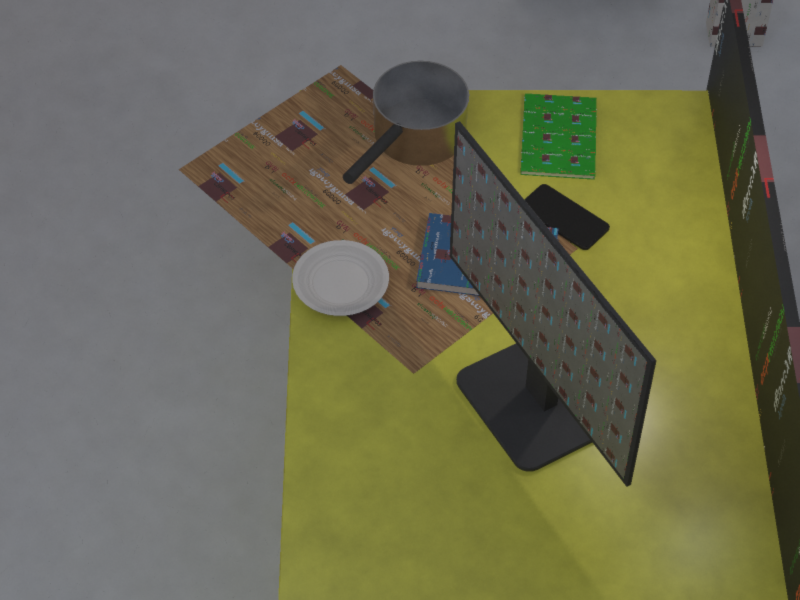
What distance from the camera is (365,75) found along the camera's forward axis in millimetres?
4155

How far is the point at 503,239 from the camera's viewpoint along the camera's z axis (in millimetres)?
2633

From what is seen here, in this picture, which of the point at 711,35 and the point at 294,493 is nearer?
the point at 294,493

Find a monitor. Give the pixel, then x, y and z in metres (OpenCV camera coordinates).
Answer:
[553,325], at (0.226, 0.038, 2.595)

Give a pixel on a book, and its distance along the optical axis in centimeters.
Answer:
(559, 136), 316.2 centimeters

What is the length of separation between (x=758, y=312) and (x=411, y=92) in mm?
789

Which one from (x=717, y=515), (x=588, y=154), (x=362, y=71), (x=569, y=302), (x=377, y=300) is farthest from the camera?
(x=362, y=71)

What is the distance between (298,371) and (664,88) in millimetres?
1622

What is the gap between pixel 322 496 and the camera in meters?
2.708

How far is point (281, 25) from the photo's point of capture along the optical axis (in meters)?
4.258

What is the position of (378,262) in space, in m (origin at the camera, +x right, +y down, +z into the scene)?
(-0.036, -0.063, 2.973)

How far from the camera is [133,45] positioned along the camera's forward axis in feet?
13.821

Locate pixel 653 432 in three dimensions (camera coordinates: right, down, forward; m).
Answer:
(0.400, 0.209, 2.784)

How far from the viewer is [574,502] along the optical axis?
2.704 meters

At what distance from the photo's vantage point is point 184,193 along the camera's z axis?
3.924 meters

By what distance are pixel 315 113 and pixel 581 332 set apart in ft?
2.929

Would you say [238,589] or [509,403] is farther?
[238,589]

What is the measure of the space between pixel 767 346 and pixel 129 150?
1.779 meters

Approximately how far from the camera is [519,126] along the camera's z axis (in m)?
3.191
